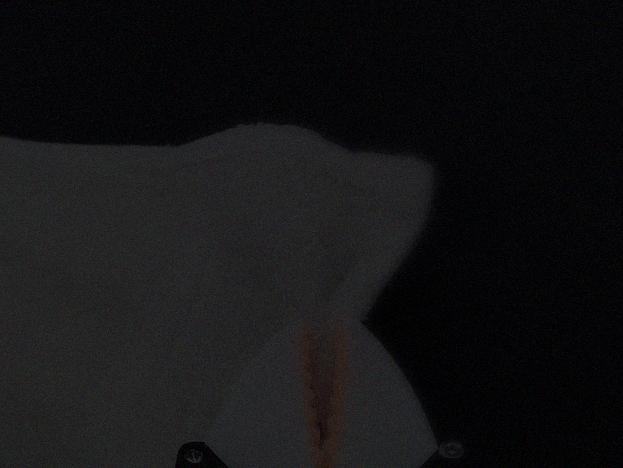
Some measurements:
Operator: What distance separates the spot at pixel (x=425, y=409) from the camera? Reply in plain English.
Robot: The spot at pixel (x=425, y=409) appears at a camera distance of 141 mm.
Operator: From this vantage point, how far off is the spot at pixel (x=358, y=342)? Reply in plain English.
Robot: In this image, the depth of the spot at pixel (x=358, y=342) is roughly 136 mm.
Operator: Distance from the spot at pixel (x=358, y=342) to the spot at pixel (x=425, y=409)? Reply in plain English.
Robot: The actual distance between the spot at pixel (x=425, y=409) and the spot at pixel (x=358, y=342) is close to 29 mm.
